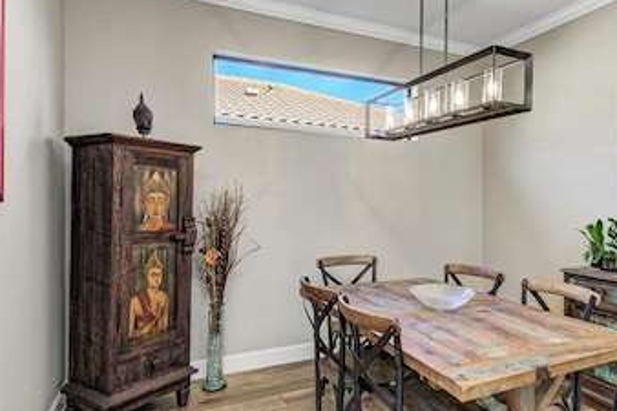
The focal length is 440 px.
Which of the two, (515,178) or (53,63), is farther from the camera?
(515,178)

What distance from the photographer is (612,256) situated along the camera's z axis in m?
2.75

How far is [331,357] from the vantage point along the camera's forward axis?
2.23m

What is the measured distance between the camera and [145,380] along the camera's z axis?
2.79 meters

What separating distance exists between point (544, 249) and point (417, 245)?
3.74 feet

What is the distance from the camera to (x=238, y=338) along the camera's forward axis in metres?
3.55

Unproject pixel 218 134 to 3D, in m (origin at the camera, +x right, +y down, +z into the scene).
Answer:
(-0.65, -0.55, 3.51)

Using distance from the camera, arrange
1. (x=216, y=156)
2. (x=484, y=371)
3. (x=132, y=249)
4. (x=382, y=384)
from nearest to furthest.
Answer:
(x=484, y=371) < (x=382, y=384) < (x=132, y=249) < (x=216, y=156)

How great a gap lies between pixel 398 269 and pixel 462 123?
218cm

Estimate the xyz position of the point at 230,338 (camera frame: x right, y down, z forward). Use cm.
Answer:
(-55, 101, 353)

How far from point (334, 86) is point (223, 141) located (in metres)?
1.10

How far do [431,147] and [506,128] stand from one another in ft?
2.48

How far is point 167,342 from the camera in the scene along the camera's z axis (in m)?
2.91

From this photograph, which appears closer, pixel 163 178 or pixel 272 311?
pixel 163 178

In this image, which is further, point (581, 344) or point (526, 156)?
point (526, 156)

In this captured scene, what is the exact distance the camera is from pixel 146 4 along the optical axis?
3.33 metres

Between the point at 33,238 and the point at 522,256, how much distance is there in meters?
3.65

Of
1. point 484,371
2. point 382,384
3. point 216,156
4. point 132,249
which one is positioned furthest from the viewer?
point 216,156

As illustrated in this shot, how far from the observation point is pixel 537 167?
12.1 feet

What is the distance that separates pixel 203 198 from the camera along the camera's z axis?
3460 mm

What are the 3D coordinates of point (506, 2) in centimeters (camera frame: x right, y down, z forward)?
(163, -165, 334)

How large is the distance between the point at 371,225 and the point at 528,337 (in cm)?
225

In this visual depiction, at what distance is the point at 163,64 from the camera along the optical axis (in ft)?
11.1
